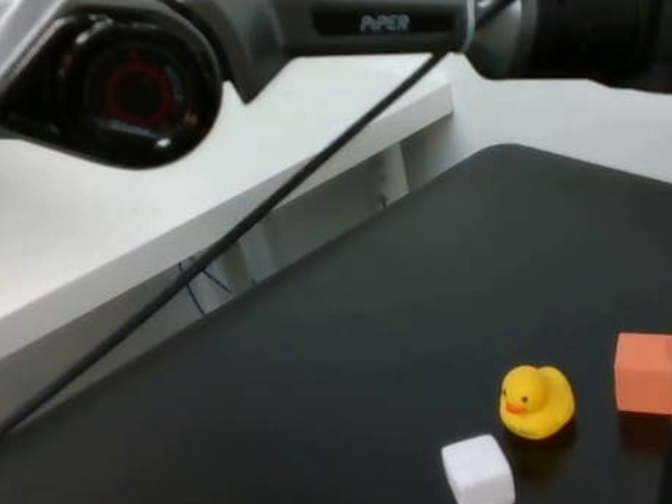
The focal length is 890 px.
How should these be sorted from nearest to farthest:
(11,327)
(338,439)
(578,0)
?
(578,0), (338,439), (11,327)

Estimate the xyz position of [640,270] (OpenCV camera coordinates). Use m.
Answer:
(0.214, 0.013, 0.622)

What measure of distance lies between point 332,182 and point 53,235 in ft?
0.906

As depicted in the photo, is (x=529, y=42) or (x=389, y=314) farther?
(x=389, y=314)

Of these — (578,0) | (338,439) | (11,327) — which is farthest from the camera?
(11,327)

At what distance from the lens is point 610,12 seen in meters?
0.390

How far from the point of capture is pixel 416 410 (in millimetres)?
556

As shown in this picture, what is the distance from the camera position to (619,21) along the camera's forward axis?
0.392m

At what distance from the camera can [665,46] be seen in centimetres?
39.9

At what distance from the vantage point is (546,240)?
67.5 cm

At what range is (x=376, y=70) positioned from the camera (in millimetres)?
1005

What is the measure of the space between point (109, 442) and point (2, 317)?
8.47 inches

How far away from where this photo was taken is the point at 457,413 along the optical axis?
21.44 inches

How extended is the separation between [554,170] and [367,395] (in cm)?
29.9

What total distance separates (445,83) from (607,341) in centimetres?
43.6

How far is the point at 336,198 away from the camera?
3.059 feet

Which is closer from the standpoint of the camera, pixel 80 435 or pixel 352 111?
pixel 80 435

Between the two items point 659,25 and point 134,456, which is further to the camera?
point 134,456

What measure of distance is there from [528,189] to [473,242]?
0.085 metres

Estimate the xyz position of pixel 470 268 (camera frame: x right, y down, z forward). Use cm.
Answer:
(10.1, 1.3, 66.7)

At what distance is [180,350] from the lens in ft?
2.155

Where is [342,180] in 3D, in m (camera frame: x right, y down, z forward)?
(0.007, -0.075, 0.928)

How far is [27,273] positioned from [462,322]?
404mm
